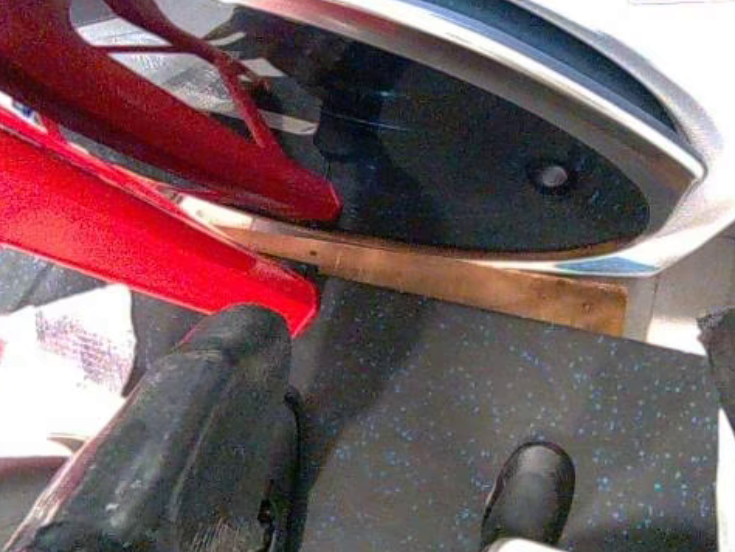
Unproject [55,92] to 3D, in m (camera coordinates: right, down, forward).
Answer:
(-0.183, -0.108, 0.371)

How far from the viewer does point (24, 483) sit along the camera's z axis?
0.988 feet

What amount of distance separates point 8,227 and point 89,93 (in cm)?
9.2

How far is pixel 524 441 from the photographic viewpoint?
604 millimetres

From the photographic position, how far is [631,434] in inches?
22.93

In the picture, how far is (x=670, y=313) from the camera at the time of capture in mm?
730

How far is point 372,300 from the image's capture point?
661mm

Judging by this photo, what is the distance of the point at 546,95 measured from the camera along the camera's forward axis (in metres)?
0.205

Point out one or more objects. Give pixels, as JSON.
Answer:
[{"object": "round glass door", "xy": [363, 131]}]

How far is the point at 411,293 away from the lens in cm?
65.4

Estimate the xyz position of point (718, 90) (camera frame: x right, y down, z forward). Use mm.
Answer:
(127, -67, 219)

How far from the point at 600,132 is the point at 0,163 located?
321mm

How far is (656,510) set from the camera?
22.44 inches

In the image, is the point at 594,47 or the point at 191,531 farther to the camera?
the point at 594,47

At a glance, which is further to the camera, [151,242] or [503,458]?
[503,458]

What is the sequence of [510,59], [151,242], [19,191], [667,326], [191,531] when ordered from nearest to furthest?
[191,531] → [510,59] → [19,191] → [151,242] → [667,326]

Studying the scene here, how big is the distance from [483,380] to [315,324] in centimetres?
18.6

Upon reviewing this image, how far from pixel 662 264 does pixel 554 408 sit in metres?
0.170
